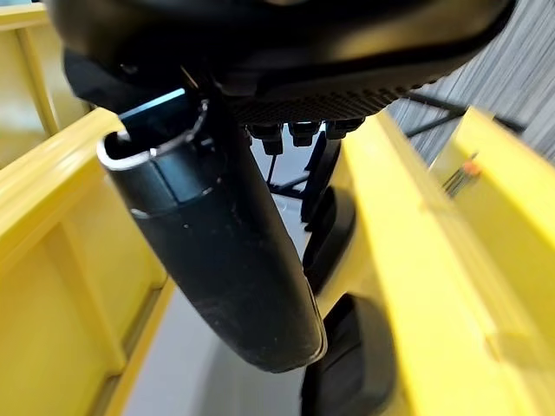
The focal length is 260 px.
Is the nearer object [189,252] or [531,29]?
[189,252]

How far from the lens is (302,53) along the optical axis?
47mm

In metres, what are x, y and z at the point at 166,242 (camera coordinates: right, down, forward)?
(-0.025, 0.006, 0.059)

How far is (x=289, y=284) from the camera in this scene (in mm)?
79

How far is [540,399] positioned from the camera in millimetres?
160

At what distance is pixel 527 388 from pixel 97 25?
270 mm

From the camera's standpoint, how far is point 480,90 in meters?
1.012

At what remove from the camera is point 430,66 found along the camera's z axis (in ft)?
0.161

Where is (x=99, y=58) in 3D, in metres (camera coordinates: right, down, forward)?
(-0.029, -0.026, 0.044)

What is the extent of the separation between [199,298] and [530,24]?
1296mm

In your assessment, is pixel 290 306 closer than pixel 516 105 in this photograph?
Yes

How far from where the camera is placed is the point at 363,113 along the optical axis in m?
0.070

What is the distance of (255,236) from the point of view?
6.4 centimetres

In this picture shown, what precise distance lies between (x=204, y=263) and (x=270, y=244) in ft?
0.056

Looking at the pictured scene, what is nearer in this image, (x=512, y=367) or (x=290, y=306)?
(x=290, y=306)

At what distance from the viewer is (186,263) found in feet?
0.206

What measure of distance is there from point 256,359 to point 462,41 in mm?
100

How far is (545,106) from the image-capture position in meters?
0.759

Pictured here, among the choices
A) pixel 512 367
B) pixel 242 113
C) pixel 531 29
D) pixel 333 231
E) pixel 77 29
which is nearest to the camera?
pixel 77 29

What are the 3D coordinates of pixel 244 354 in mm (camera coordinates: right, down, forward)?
(-11, 47, 90)

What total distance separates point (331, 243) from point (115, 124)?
0.339 m

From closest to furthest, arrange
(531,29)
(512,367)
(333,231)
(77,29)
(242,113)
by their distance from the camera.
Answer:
(77,29) < (242,113) < (512,367) < (333,231) < (531,29)

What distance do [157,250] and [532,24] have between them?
129.4 centimetres
